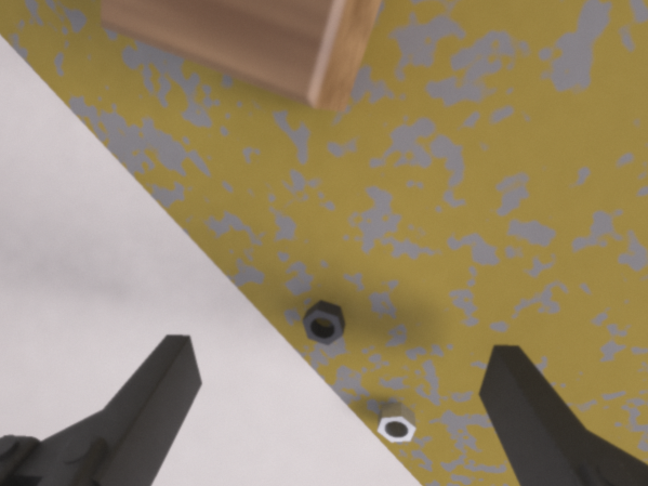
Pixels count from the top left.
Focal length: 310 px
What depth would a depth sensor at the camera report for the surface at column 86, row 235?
12.0 centimetres
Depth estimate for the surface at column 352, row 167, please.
9.0 centimetres
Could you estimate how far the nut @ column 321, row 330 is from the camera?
11.1 centimetres
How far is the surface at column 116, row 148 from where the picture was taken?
10.4 centimetres
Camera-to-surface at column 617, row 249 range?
8.4 centimetres
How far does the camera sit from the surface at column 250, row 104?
9.0 centimetres
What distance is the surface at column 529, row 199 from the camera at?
8.4 centimetres
